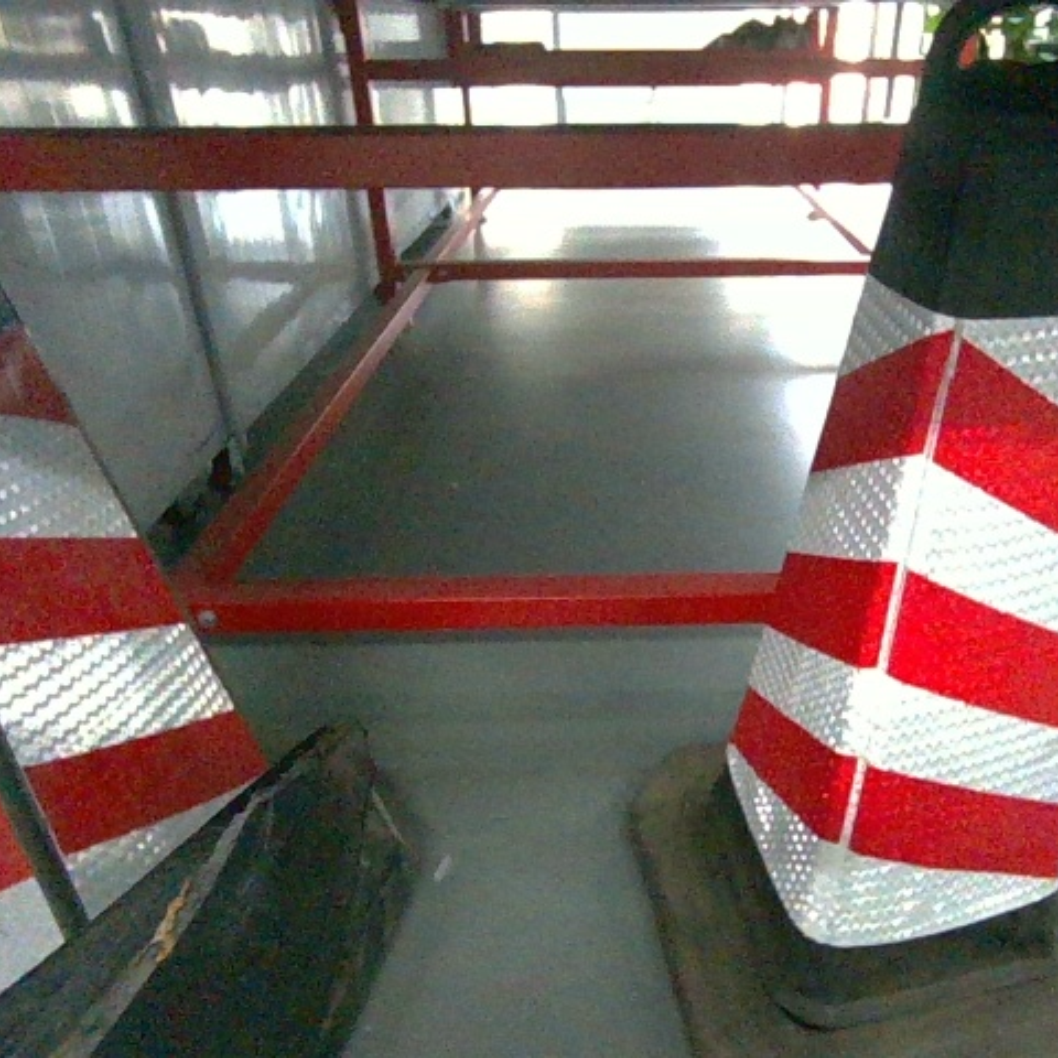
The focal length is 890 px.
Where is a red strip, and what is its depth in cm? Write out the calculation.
Location: (1012, 441)
Edge pixels: (996, 497), (1050, 404)
Span in pixels = sqrt((1050 - 996)^2 + (497 - 404)^2) = 108 px
Physical span ≈ 5.5 cm
Distance = focal length * physical span / span in pixels = 890 * 5.5 / 108 = 45.3 cm
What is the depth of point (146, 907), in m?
0.069
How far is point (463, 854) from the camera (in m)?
0.773
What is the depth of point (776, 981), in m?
0.634
